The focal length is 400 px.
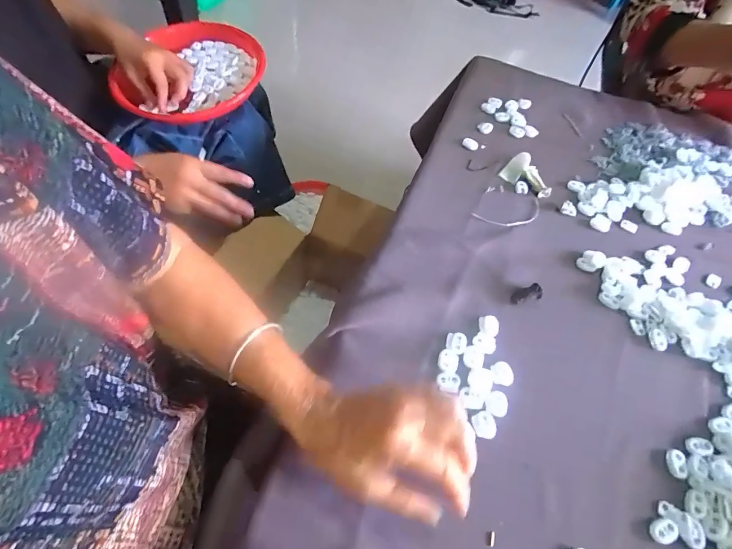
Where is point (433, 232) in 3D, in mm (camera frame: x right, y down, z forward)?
(81, -50, 475)

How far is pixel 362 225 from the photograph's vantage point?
808mm

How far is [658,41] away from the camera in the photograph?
1.878 feet

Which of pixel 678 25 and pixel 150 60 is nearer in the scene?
pixel 678 25

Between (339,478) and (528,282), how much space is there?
289mm

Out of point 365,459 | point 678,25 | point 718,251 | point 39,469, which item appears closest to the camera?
point 39,469

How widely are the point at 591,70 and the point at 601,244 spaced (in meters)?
0.475

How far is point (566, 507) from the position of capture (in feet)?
1.049

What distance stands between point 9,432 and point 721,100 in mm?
888

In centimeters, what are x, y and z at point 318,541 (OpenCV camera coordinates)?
(-3.5, 19.8, 29.7)

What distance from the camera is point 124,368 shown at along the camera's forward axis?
25.3 cm

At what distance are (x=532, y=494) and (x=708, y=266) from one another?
0.357m

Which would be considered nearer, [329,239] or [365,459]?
[365,459]

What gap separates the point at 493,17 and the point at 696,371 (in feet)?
6.853

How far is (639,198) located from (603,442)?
325mm

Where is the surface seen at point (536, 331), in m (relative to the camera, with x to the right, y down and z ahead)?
(0.173, 0.058, 0.406)

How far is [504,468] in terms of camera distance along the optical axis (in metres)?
0.334

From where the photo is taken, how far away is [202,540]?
0.335 metres

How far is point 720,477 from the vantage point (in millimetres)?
334

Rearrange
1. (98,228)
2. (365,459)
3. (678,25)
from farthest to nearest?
(678,25) > (365,459) > (98,228)

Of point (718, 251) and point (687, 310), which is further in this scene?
point (718, 251)

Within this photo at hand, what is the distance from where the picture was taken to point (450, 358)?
382 mm

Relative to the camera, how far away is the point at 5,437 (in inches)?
6.73
